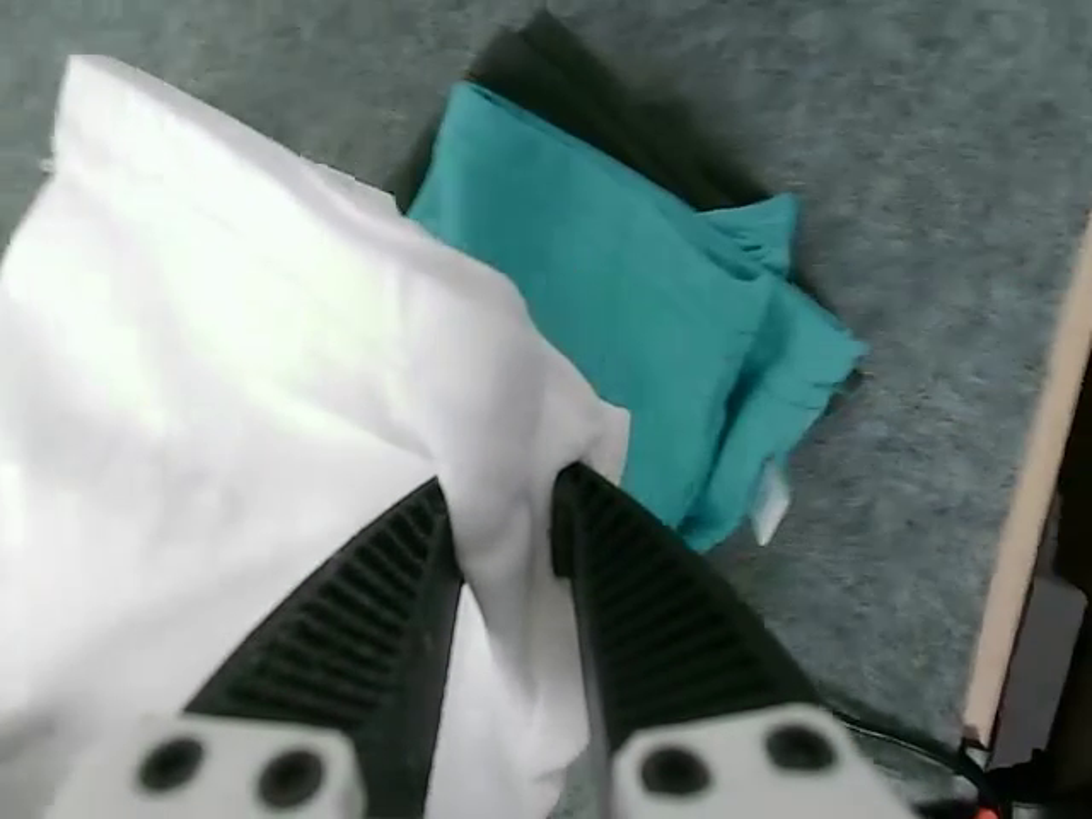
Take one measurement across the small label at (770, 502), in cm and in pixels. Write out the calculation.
Physical size ≈ 2.7 cm
Endpoints: (760, 545), (780, 467)
Size in the image = sqrt((780 - 760)^2 + (545 - 467)^2) = 81 px
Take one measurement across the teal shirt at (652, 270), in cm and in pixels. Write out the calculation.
Physical size ≈ 13.3 cm
Endpoints: (526, 111), (791, 447)
Size in the image = sqrt((791 - 526)^2 + (447 - 111)^2) = 428 px
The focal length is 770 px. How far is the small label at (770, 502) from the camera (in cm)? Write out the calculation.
Distance = focal length * physical size / size in the image = 770 * 2.7 / 81 = 25.7 cm
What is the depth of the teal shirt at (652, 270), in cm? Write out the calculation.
Distance = focal length * physical size / size in the image = 770 * 13.3 / 428 = 23.9 cm
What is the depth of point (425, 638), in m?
0.100
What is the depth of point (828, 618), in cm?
25.1
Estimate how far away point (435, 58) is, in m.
0.276
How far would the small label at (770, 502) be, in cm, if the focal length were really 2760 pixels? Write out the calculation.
Distance = focal length * physical size / size in the image = 2760 * 2.7 / 81 = 92.0 cm
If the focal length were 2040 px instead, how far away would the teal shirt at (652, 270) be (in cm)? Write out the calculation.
Distance = focal length * physical size / size in the image = 2040 * 13.3 / 428 = 63.4 cm
